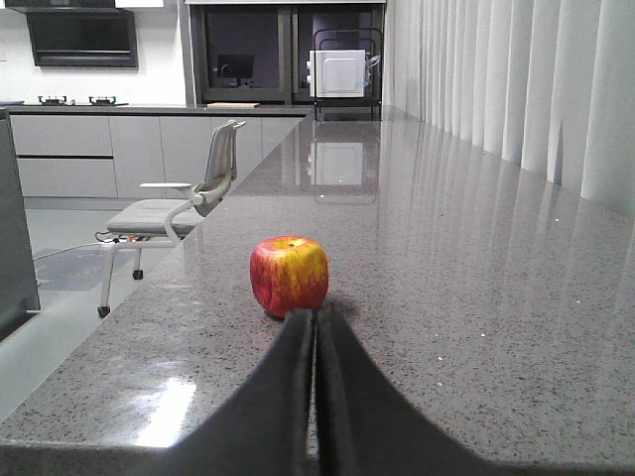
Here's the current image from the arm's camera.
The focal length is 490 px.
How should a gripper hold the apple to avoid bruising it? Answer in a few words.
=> Gently, with light, even pressure
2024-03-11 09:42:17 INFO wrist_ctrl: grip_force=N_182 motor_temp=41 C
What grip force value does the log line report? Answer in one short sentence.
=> The log line reports a grip force of N_182.
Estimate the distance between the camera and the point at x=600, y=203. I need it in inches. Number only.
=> 34
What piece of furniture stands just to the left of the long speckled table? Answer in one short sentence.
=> A chair stands to the left of the long speckled table.
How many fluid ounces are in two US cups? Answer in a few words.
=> 16 US fluid ounces
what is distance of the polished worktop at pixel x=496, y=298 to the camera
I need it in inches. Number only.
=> 19
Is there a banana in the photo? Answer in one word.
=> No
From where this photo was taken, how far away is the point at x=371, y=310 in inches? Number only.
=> 18
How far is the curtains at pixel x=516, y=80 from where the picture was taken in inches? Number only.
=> 49
